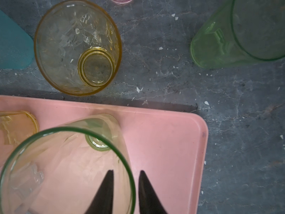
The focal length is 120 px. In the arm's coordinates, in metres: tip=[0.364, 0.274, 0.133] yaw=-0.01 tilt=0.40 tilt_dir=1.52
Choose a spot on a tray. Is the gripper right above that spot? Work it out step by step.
Tray: at (166, 148)
Spot straight below the gripper: (124, 175)
Gap right in the image ≈ 0.078 m
Gap up in the image ≈ -0.028 m (as if seen from straight overhead; perspective puts the point's pixel above the landing spot)
Image right, in the arm's axes = (cos(yaw), sin(yaw)) = (cos(-0.01), sin(-0.01)) = (1.000, -0.010)
Image up, in the arm's axes = (-sin(yaw), cos(yaw)) = (0.010, 1.000)
Move = gap right * image right + gap up * image up = 0.078 * (1.000, -0.010) + (-0.028) * (0.010, 1.000) = (0.078, -0.029) m
Target = tip + move = (0.364, 0.274) + (0.078, -0.029) = (0.442, 0.245) m
Length of the move = sqrt(0.078^2 + (-0.029)^2) = 0.083 m
Lined up (within 0.02 m)? 0.083 >= 0.02, so no
